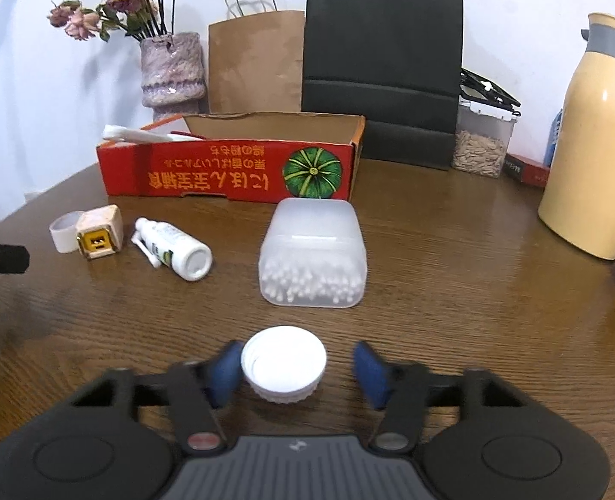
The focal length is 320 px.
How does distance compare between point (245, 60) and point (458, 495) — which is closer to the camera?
point (458, 495)

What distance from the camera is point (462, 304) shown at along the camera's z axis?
207mm

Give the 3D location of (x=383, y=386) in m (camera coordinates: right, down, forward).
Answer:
(0.024, 0.042, 0.090)

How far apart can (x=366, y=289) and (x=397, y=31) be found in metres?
0.421

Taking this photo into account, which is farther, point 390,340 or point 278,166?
point 278,166

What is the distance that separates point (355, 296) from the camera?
0.192 metres

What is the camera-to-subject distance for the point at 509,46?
429 millimetres

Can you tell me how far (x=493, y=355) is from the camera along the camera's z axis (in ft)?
0.543

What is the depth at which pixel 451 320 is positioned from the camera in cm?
19.3

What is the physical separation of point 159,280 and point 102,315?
0.170 feet

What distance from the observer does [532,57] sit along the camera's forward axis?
42.3 centimetres

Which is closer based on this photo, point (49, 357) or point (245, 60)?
point (49, 357)

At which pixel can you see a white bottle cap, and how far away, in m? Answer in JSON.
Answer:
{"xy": [283, 363], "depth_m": 0.126}

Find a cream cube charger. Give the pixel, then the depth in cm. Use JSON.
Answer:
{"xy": [100, 236], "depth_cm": 23.6}

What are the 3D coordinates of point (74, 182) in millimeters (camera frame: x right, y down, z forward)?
(-412, -130, 450)

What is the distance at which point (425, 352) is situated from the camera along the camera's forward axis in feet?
0.559

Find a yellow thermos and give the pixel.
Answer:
(594, 142)

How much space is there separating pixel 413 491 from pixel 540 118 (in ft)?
2.338

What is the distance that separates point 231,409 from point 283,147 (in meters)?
0.237

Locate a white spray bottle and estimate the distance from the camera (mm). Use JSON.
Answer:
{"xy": [174, 249], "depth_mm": 209}

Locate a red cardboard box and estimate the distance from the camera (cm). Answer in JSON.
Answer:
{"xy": [230, 174], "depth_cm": 32.3}

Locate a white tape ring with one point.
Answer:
(62, 232)

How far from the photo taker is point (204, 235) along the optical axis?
276 millimetres
